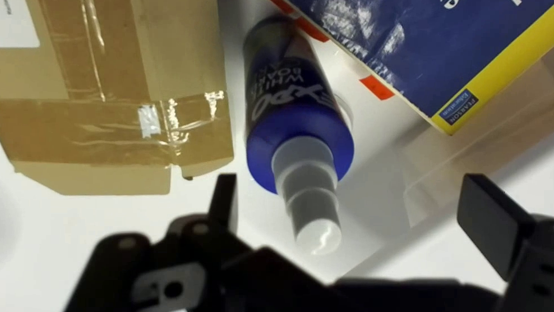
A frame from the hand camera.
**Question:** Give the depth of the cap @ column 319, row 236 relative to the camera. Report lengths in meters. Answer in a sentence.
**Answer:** I'd say 0.152 m.

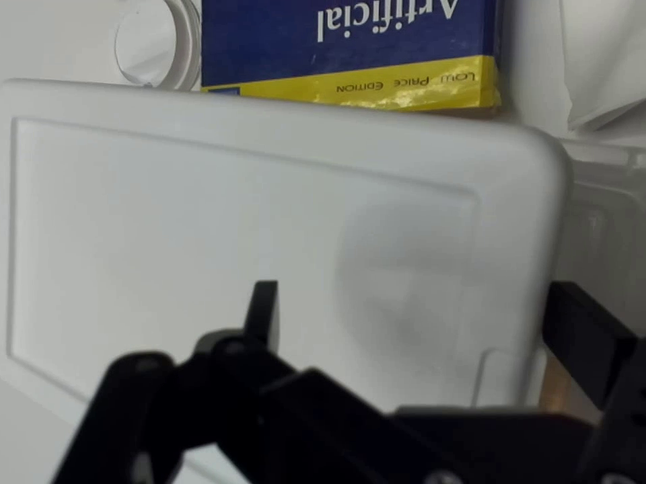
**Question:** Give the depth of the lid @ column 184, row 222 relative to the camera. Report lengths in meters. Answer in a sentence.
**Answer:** I'd say 0.223 m.

